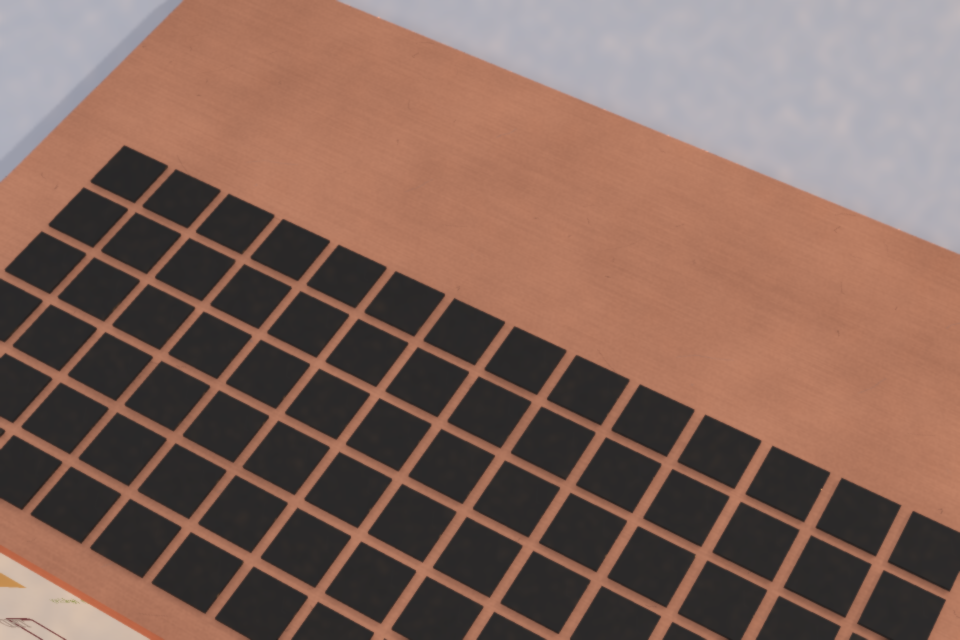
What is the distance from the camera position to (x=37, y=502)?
0.411 m

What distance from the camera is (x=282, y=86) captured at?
0.497m

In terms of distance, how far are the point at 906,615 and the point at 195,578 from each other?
17.1 cm

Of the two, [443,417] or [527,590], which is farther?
[443,417]

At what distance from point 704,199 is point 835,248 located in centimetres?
4.0

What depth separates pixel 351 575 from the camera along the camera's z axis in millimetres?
397

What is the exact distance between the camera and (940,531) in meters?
0.401

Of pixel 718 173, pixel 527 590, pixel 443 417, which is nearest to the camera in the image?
pixel 527 590

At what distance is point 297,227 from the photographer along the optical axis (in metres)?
0.463

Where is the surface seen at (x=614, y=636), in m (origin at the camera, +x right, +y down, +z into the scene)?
(0.032, 0.075, 0.386)

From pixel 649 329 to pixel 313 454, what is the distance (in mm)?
97

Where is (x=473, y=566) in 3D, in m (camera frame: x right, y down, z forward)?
(-0.002, 0.060, 0.398)

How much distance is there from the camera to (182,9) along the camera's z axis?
0.518m

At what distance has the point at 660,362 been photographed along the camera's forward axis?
0.434 meters

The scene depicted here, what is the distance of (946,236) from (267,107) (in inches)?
8.04

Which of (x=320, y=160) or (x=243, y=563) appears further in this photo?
(x=320, y=160)

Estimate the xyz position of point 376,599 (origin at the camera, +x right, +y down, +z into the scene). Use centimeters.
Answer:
(-2.5, 6.7, 39.3)

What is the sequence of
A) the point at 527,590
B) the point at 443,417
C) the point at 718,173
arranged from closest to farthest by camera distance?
the point at 527,590
the point at 443,417
the point at 718,173

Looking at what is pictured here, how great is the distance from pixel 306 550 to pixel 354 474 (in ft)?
0.079

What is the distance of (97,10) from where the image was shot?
0.536 m

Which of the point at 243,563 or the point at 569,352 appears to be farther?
the point at 569,352

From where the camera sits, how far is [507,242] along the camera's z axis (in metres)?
0.459

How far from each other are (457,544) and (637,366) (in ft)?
0.235
